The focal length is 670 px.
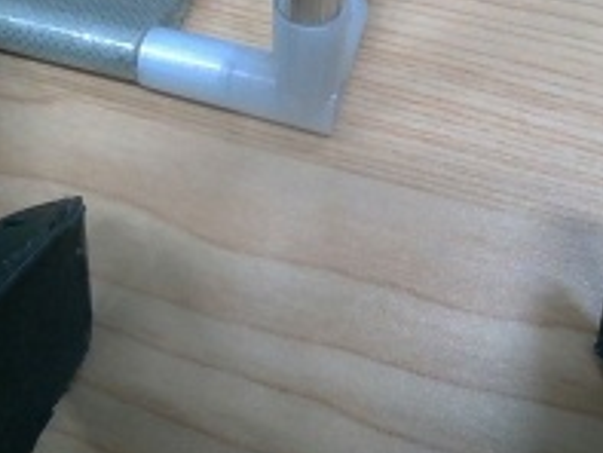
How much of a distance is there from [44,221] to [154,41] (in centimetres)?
5.2

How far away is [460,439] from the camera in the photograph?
99mm

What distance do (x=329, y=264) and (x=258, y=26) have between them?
0.170ft

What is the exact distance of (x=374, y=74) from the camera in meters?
0.127

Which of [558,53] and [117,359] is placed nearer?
[117,359]

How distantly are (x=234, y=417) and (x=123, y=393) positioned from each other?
0.017 metres

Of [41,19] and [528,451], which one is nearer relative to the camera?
[528,451]

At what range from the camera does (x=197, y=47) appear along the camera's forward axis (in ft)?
0.385

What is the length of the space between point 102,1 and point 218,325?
2.65 inches

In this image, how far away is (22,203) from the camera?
4.45 inches

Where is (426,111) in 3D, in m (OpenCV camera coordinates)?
(0.023, -0.021, 0.124)

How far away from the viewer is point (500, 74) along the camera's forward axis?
0.421ft

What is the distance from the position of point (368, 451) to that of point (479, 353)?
0.023 meters

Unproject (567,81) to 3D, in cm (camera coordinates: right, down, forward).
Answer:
(5.1, -2.8, 12.8)

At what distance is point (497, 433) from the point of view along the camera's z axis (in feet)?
0.327

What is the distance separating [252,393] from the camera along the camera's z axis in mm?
101

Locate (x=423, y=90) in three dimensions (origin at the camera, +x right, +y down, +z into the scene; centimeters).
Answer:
(2.3, -2.6, 12.6)

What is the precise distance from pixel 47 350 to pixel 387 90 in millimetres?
78

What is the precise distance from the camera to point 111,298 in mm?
106

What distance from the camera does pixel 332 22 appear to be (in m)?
0.097
